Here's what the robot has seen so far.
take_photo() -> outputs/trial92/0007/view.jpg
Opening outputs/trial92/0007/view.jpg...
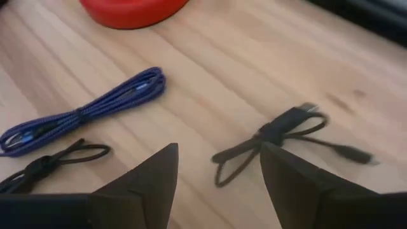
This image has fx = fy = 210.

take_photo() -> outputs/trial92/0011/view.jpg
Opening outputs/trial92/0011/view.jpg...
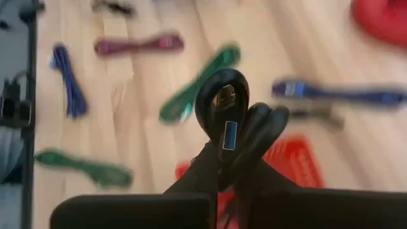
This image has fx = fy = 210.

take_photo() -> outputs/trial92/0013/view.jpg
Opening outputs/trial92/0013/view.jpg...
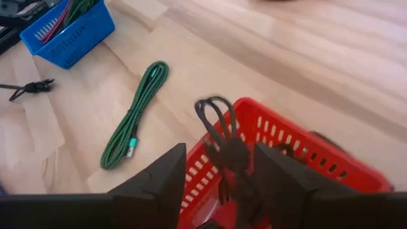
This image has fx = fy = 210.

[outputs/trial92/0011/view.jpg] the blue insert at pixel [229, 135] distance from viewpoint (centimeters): 9
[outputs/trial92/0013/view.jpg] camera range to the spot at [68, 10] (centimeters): 35
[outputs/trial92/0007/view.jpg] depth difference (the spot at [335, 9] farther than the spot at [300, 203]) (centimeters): 14
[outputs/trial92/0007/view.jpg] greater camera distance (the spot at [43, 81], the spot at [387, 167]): spot at [43, 81]
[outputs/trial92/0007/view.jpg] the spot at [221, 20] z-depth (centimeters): 22
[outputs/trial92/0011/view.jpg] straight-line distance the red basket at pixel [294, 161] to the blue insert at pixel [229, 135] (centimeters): 17
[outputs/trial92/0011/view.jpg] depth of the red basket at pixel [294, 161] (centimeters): 23
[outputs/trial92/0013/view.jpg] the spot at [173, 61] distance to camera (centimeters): 31
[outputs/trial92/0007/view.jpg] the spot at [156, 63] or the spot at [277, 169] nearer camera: spot at [277, 169]
